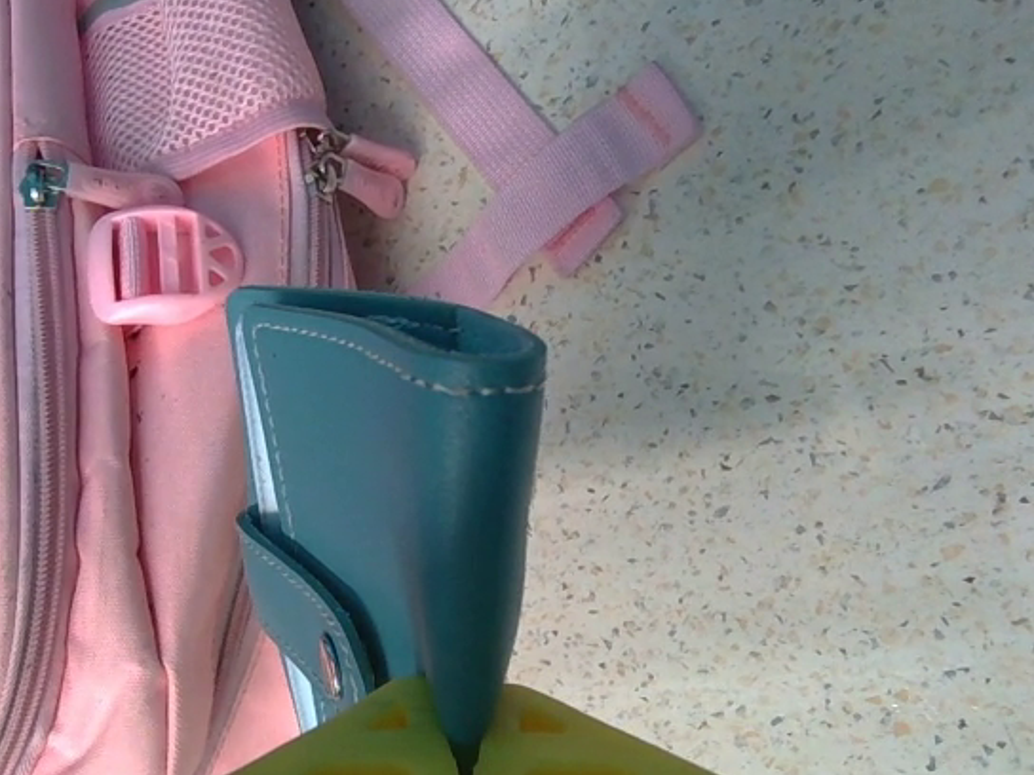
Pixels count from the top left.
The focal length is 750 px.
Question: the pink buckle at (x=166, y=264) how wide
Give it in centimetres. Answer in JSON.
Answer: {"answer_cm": 4.0}

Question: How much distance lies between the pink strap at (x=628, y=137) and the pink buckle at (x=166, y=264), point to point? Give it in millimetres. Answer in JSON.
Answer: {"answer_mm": 137}

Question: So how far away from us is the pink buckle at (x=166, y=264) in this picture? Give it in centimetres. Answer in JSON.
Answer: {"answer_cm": 20.2}

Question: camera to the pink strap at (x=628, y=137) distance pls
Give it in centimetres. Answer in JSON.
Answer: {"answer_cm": 21.7}

